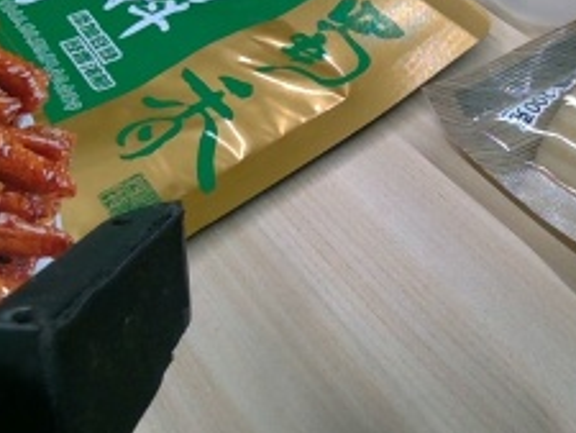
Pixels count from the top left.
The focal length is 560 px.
Input: I wonder if the green bag seen at (x=85, y=70) is further away from the camera than point (x=167, y=267). Answer yes or no.
Output: Yes.
Input: The green bag seen at (x=85, y=70) to point (x=346, y=359), how far in m? Answer in a sentence.
Output: The Euclidean distance from the green bag seen at (x=85, y=70) to point (x=346, y=359) measures 0.124 metres.
Input: what depth is point (x=431, y=406) at
Answer in m. Answer in a sentence.
Output: The depth of point (x=431, y=406) is 0.127 metres.
Input: How far is point (x=103, y=172) from where the picture was taken in m? Answer in a sentence.
Output: Looking through the camera, point (x=103, y=172) is about 0.167 metres away.
Input: Am I right that point (x=544, y=73) is closer to the camera than point (x=293, y=11), or not? Answer yes or no.
Output: Yes.
Input: I'd like the distance from the camera to point (x=528, y=121). Answer in m. Answer in a sentence.
Output: The camera depth at point (x=528, y=121) is 0.148 metres.
